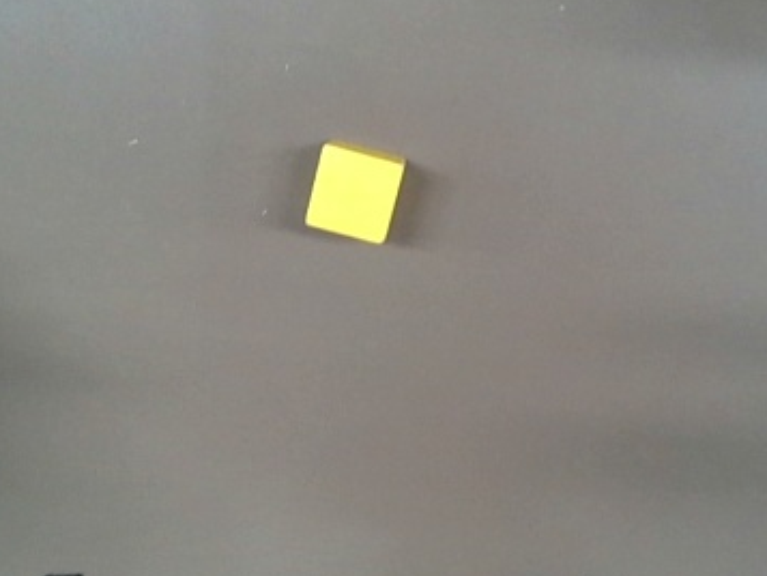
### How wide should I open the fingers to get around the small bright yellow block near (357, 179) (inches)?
2.0 in

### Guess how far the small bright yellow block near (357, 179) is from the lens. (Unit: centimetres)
49.4 cm

